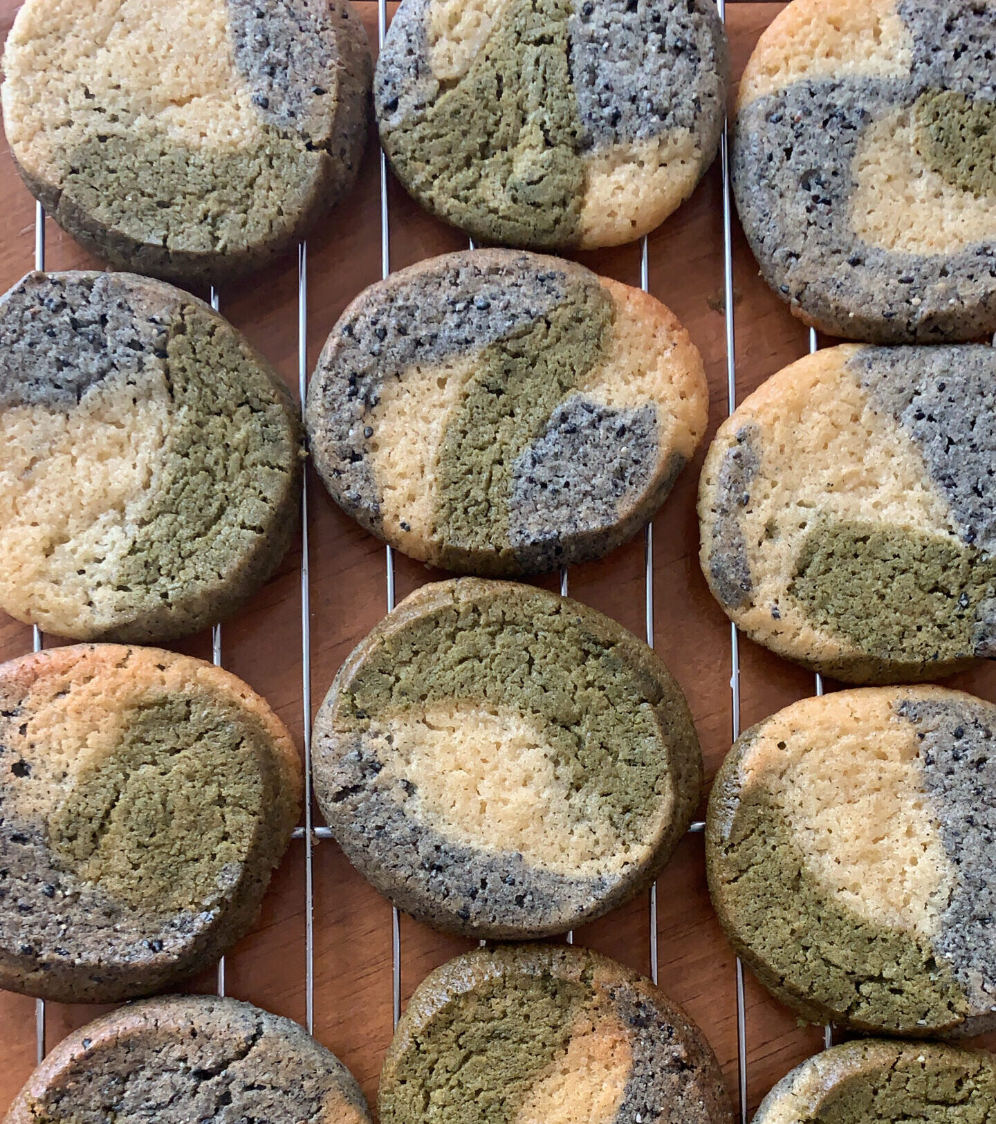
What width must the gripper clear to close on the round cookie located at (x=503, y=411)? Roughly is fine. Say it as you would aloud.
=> Sixty-two millimetres.
